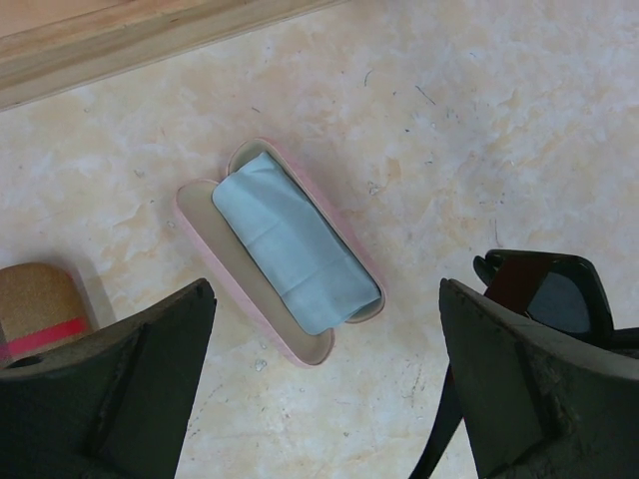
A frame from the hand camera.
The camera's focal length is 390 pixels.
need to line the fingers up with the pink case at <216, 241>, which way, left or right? left
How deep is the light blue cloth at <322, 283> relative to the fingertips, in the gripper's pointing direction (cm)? 8.8 cm
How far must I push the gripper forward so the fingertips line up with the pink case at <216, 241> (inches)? 3.6 in
